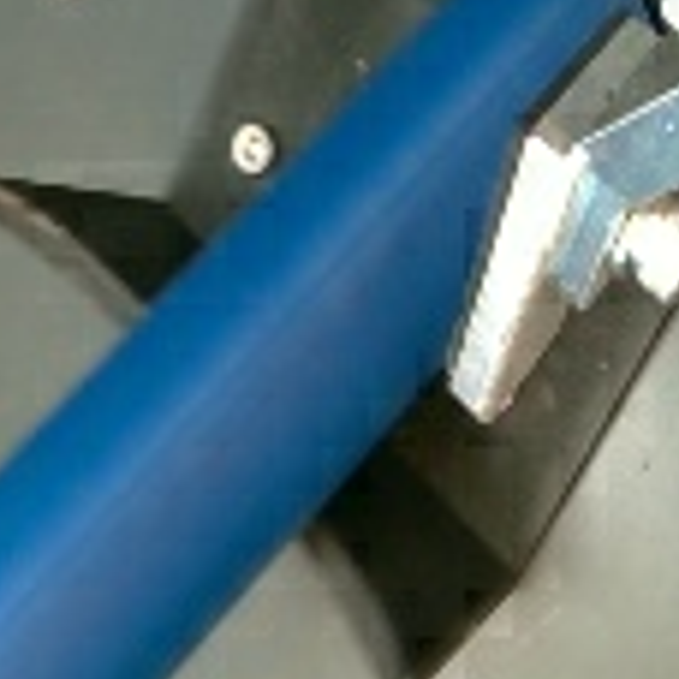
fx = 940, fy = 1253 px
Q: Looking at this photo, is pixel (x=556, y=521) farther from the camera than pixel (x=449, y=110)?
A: Yes.
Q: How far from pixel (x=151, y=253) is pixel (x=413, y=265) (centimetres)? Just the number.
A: 8.5
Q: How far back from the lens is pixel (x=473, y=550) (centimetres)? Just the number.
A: 21.3
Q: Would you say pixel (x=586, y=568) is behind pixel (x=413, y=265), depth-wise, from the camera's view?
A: Yes.
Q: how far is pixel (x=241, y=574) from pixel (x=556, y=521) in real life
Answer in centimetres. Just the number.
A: 9.4
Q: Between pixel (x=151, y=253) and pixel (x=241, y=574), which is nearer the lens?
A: pixel (x=241, y=574)
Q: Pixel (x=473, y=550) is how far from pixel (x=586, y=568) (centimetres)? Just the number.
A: 2.7
